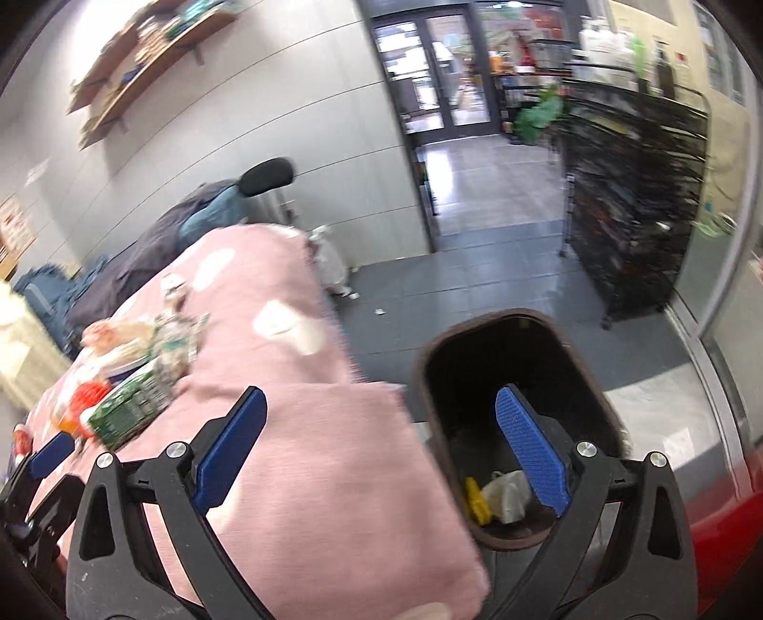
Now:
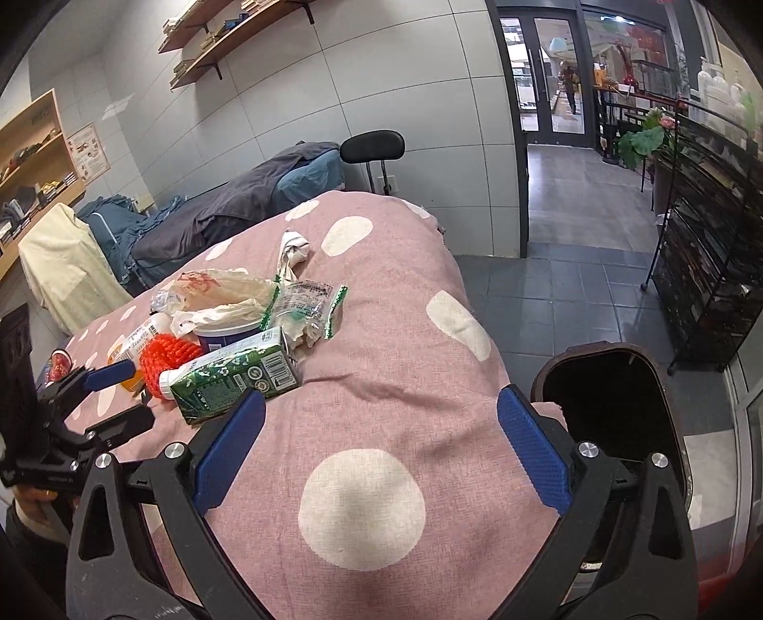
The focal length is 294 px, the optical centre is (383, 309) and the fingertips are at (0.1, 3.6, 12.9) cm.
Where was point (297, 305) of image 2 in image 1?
[169, 336]
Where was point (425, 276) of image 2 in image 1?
[261, 291]
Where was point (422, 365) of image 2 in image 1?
[241, 366]
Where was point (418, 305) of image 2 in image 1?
[250, 317]
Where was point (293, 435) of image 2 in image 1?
[162, 439]
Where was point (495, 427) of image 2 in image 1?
[285, 410]
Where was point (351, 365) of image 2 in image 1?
[197, 376]
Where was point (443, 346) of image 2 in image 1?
[261, 347]
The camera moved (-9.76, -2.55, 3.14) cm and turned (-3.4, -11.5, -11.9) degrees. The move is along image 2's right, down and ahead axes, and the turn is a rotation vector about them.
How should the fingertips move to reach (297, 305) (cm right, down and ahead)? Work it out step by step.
Same point in image 1: (169, 336)
Lens distortion: too large to triangulate
Estimated depth: about 28.0 cm
Right of the camera: about -8.4 cm
Down from the camera: about -0.4 cm
From the fingertips = (right, down, depth) - fingertips = (-8.4, -0.4, 28.0) - (0.1, 3.6, 12.9) = (-8.5, -4.0, 15.1) cm
If I closed now, would that point be between the fingertips? no
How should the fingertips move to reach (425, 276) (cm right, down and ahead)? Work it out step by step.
Same point in image 1: (261, 291)
Lens distortion: too large to triangulate
Estimated depth: about 27.6 cm
Right of the camera = (x - centre x) * depth / focal length = (425 - 383) * 27.6 / 294 = 3.9 cm
Down from the camera = (y - centre y) * depth / focal length = (276 - 309) * 27.6 / 294 = -3.1 cm
From the fingertips = (right, down, depth) - fingertips = (3.9, -3.1, 27.6) - (0.1, 3.6, 12.9) = (3.8, -6.7, 14.7) cm
If I closed now, would that point be between the fingertips? no
